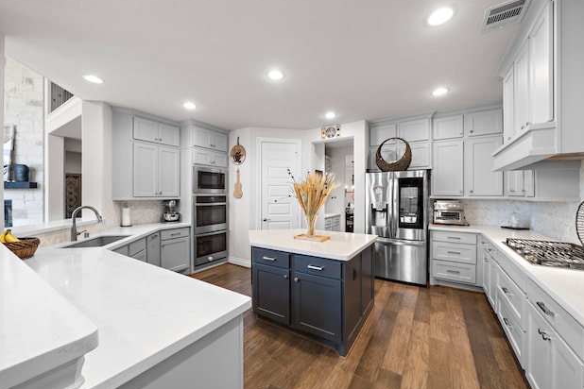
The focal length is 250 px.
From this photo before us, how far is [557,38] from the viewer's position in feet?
4.71

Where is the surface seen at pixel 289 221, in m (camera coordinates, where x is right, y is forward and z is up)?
(-0.05, 4.55, -0.50)

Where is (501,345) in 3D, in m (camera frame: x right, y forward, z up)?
(1.83, 2.13, -1.32)

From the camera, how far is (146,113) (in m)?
3.72

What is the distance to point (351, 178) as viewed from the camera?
21.3ft

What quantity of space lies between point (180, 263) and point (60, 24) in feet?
10.2

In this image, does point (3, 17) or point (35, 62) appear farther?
point (35, 62)

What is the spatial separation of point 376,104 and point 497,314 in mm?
2740

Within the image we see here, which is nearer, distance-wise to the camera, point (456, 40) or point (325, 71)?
point (456, 40)

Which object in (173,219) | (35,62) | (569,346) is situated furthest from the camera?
(173,219)

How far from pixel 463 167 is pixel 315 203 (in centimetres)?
250

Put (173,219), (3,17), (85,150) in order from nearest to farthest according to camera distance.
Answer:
1. (3,17)
2. (85,150)
3. (173,219)

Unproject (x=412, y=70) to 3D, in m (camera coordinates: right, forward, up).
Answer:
(1.19, 2.42, 1.23)

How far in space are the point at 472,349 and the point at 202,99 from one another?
3.89 metres

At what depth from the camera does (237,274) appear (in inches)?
159

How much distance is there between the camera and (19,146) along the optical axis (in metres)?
4.50

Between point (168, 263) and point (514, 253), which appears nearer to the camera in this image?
point (514, 253)

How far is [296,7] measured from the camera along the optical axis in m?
1.62

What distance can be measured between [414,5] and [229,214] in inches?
159

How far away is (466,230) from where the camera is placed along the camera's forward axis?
3175 millimetres

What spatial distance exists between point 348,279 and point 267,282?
31.7 inches

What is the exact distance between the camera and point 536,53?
5.46 feet

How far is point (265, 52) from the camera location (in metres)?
2.13
